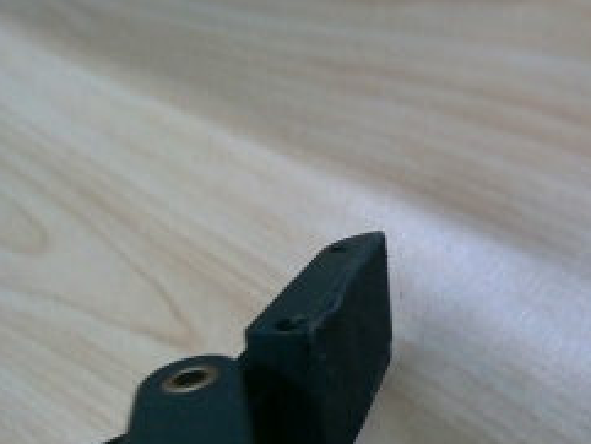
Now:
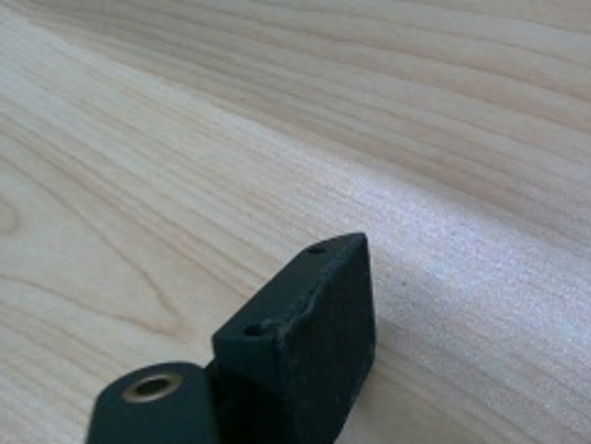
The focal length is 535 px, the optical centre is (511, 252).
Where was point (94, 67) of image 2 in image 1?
[119, 98]
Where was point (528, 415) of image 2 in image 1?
[517, 420]
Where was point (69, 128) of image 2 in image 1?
[95, 155]
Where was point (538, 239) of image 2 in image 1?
[529, 252]
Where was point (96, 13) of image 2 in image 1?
[122, 49]
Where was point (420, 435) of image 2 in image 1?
[414, 439]
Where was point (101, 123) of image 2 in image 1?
[124, 150]
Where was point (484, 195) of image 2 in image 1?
[478, 211]
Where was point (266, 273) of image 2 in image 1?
[273, 286]
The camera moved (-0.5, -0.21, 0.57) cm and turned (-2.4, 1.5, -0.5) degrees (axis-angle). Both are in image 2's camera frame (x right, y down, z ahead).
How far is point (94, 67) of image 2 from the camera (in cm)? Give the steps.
In image 1: (119, 98)
Lens distortion: small
Without the rotation = (119, 98) rotated by (2.4, -1.5, 0.5) degrees = (93, 66)
Shift in x = 93 - 94 = -1 px, too small to triangulate
Depth by eye ≈ 13.9 cm
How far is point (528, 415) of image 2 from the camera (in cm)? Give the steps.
In image 1: (517, 420)
Lens distortion: small
Without the rotation = (517, 420) rotated by (2.4, -1.5, 0.5) degrees = (502, 396)
Shift in x = 502 - 528 = -26 px
Pixels from centre = 502 - 511 = -9 px
Depth = (focal length * move right - pixels from centre * move ahead) / shift = (535 * (-0.5) - (-9) * 0.57) / (-26) = (-267.5 - (-5.13)) / (-26) = -262.37 / (-26) = 10.1 cm
